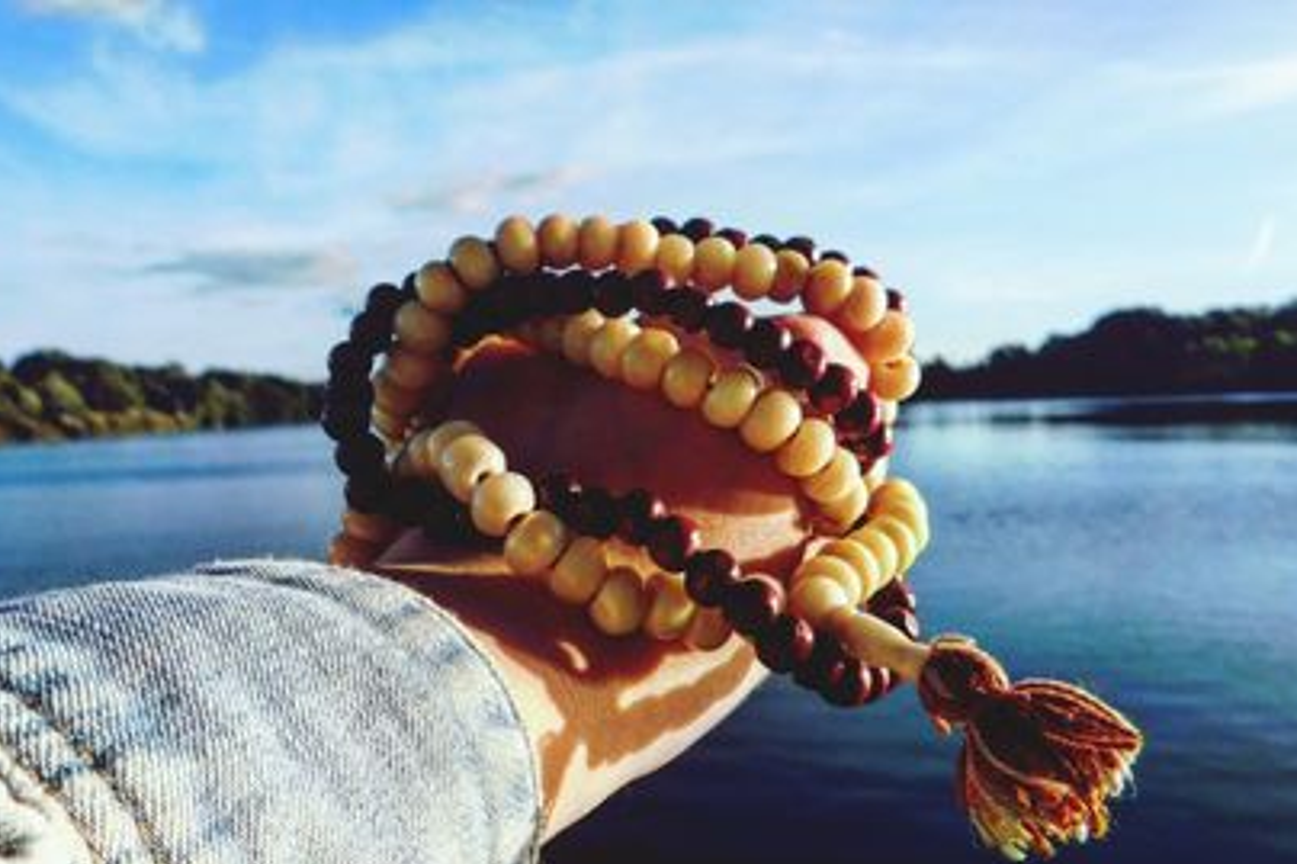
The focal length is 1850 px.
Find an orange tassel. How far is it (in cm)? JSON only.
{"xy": [1028, 749], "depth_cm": 28.6}
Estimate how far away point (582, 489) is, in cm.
32.5
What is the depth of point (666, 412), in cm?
34.1
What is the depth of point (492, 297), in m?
0.350
